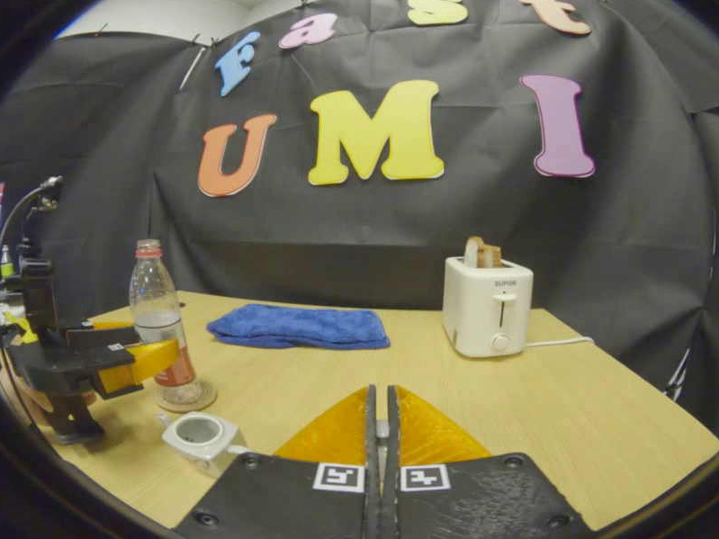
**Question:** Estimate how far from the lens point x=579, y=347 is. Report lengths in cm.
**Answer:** 39.0 centimeters

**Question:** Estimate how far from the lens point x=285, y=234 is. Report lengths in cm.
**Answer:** 77.2 centimeters

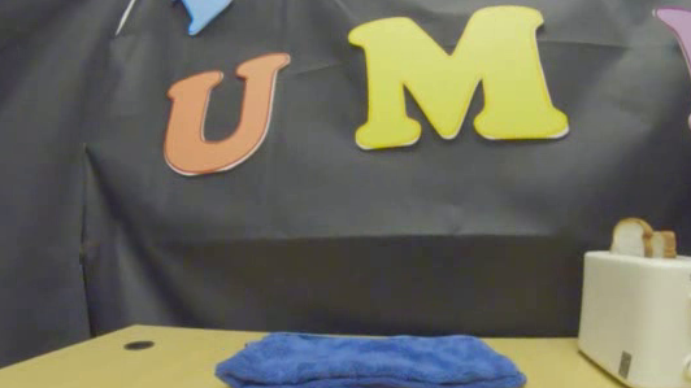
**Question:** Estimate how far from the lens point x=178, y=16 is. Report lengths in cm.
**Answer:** 109.3 centimeters

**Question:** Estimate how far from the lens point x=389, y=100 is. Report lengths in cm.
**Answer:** 74.9 centimeters

